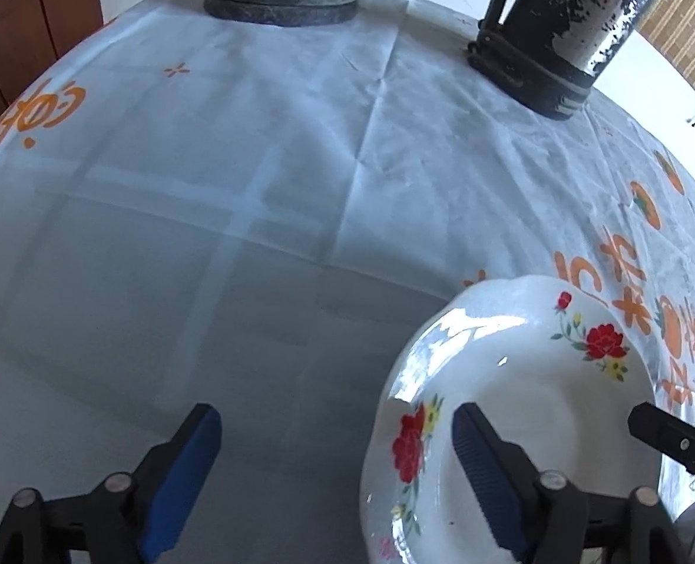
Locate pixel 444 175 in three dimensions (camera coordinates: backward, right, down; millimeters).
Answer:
(-206, 58, -65)

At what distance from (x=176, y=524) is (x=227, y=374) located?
0.231 ft

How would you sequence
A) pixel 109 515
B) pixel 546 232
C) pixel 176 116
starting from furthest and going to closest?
pixel 546 232, pixel 176 116, pixel 109 515

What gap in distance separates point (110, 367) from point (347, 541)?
118mm

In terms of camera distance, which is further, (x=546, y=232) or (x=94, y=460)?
(x=546, y=232)

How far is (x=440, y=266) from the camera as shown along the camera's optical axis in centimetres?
17.5

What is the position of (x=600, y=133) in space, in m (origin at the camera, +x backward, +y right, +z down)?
(-0.323, 0.299, -0.183)

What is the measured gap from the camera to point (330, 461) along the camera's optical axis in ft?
0.41

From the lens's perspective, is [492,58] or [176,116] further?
[492,58]

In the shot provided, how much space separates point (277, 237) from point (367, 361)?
0.07 meters

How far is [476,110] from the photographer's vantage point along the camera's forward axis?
0.827 ft

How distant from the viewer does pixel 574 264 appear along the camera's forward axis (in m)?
0.20

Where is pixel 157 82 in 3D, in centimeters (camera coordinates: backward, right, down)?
(-19.7, -12.9, -14.2)

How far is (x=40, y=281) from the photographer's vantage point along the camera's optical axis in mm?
126

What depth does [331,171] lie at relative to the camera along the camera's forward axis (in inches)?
7.34

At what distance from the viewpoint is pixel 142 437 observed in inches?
4.42

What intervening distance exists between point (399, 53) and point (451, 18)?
0.626 ft

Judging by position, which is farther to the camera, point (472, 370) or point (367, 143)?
point (367, 143)

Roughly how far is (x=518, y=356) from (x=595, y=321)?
0.166 feet

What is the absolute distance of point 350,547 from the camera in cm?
11.1

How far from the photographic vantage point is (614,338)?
0.498 ft

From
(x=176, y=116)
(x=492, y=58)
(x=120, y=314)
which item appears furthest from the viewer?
(x=492, y=58)

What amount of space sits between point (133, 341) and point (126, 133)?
0.428ft
